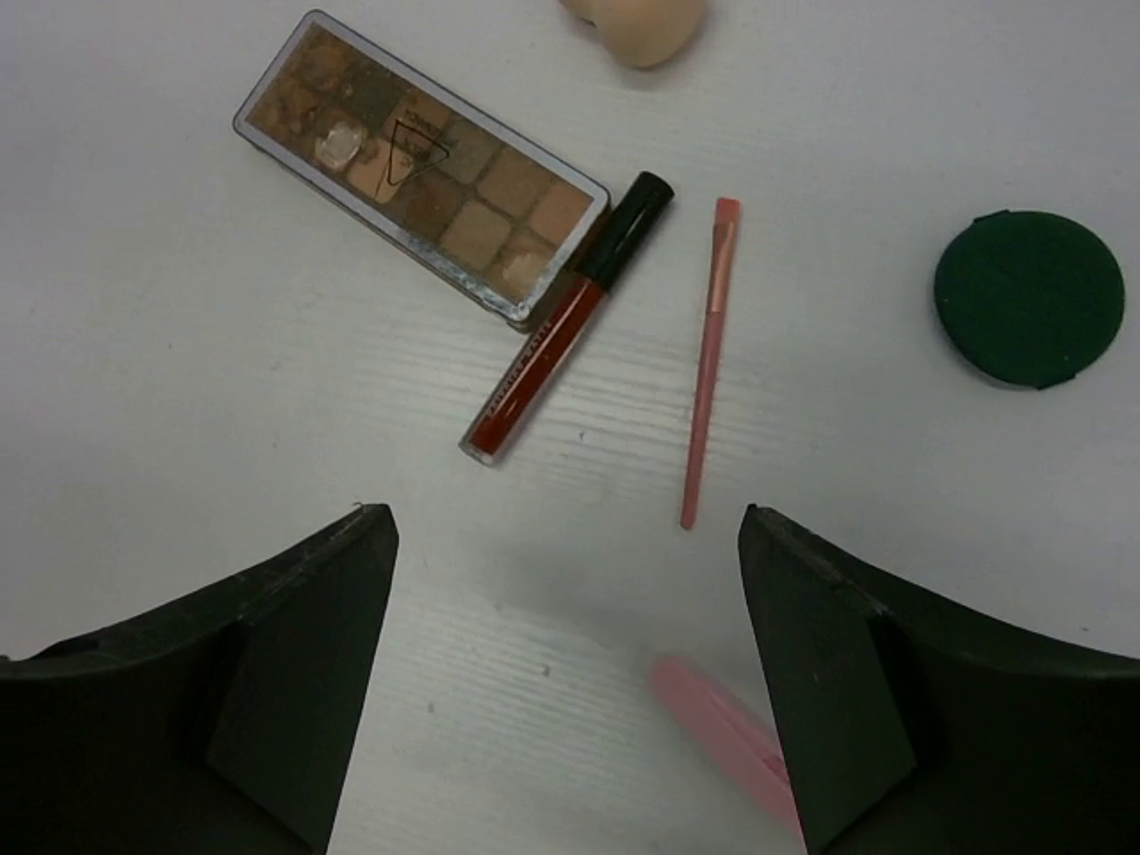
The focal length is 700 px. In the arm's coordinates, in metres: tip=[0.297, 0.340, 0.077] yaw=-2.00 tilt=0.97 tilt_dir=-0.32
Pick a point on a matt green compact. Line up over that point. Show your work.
Matt green compact: at (1028, 296)
Spot straight below the gripper: (604, 516)
Error right in the image ~ 0.123 m
Error up in the image ~ 0.062 m
Image right, in the arm's axes = (cos(yaw), sin(yaw)) = (cos(-2.00), sin(-2.00)) = (-0.416, -0.909)
Image up, in the arm's axes = (-sin(yaw), cos(yaw)) = (0.909, -0.416)
Move = error right * image right + error up * image up = 0.123 * (-0.416, -0.909) + 0.062 * (0.909, -0.416) = (0.005, -0.138) m
Goal = tip + move = (0.297, 0.340) + (0.005, -0.138) = (0.302, 0.202) m
Length of the move = sqrt(0.005**2 + (-0.138)**2) = 0.138 m
Lined up to begin with (within 0.02 m)? 0.138 >= 0.02, so no
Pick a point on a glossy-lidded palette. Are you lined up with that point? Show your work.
Glossy-lidded palette: at (419, 170)
Spot straight below the gripper: (604, 516)
Error right in the image ~ -0.060 m
Error up in the image ~ 0.113 m
Image right, in the arm's axes = (cos(yaw), sin(yaw)) = (cos(-2.00), sin(-2.00)) = (-0.416, -0.909)
Image up, in the arm's axes = (-sin(yaw), cos(yaw)) = (0.909, -0.416)
Move = error right * image right + error up * image up = -0.060 * (-0.416, -0.909) + 0.113 * (0.909, -0.416) = (0.128, 0.008) m
Goal = tip + move = (0.297, 0.340) + (0.128, 0.008) = (0.425, 0.348) m
Length of the move = sqrt(0.128**2 + 0.008**2) = 0.128 m
Lined up (within 0.02 m)? 0.128 >= 0.02, so no
